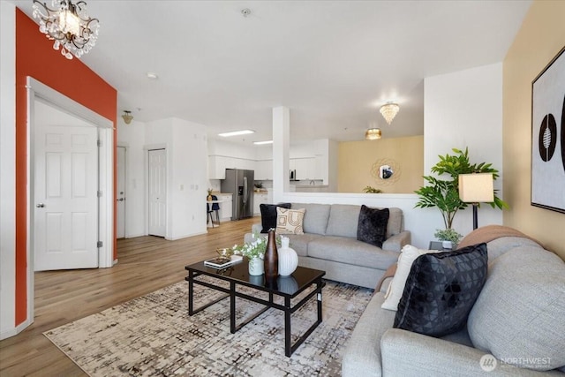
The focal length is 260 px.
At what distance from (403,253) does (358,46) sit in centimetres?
215

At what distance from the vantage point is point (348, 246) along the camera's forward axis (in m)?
3.03

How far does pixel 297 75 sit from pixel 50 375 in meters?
3.58

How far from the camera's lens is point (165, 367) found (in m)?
1.70

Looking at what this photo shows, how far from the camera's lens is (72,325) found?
2203 millimetres

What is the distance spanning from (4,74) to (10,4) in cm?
57

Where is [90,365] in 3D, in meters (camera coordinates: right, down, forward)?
(-1.28, 1.18, 1.72)

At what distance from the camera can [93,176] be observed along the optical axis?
3641 mm

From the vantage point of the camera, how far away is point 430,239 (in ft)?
11.5

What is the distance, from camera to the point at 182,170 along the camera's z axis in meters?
5.69

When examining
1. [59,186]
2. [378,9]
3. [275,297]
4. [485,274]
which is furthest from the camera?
[59,186]

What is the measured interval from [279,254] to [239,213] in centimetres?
648

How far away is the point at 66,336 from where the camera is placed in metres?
2.04

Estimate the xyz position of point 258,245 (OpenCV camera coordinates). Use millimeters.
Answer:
(-200, 466, 2139)

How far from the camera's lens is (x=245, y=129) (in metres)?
6.49

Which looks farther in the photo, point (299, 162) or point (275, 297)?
point (299, 162)

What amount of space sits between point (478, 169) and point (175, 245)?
16.1 ft

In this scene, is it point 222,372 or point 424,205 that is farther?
point 424,205

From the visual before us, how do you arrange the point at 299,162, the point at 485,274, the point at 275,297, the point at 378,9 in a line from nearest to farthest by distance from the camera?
1. the point at 485,274
2. the point at 378,9
3. the point at 275,297
4. the point at 299,162

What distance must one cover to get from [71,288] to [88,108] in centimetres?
217

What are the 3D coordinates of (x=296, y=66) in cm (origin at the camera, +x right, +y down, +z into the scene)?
(16, -147, 312)

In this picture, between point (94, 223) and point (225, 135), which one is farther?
point (225, 135)

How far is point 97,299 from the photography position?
2689mm
